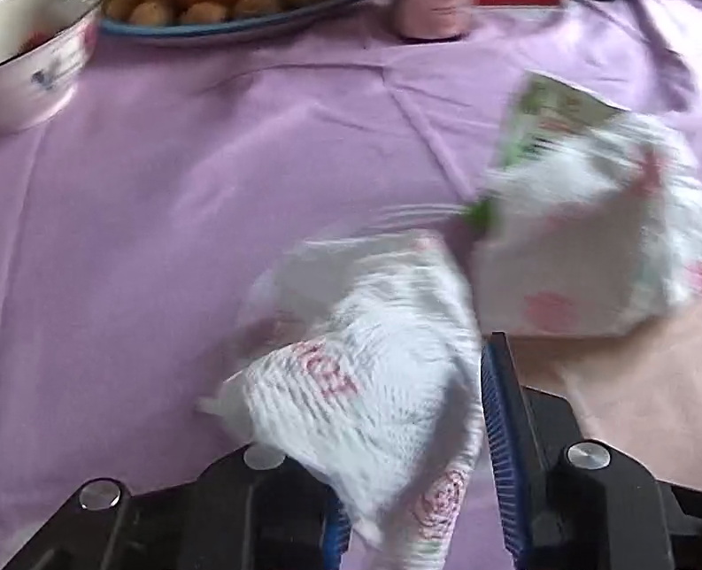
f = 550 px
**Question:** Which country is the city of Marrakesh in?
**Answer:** Marrakesh is in Morocco.

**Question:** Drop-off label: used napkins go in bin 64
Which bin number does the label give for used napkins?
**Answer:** The label says used napkins go in bin 64.

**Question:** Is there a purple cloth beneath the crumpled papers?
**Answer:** Yes, there is.

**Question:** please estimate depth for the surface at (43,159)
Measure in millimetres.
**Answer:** 296 mm

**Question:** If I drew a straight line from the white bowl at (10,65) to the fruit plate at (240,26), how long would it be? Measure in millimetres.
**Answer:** 168 mm

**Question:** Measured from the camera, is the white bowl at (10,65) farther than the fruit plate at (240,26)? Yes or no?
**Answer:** no

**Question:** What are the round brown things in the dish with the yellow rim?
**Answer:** The dish's rim is blue, not yellow; I can't tell what the round things are.

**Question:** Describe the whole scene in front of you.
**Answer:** My black gripper with blue ridged pads is at a crumpled white paper napkin with pink rose prints, over a purple cloth. Another crumpled white item with pink prints and a green-patterned piece lies to the right. Along the top are part of a white bowl and a blue-rimmed dish holding round brown items.

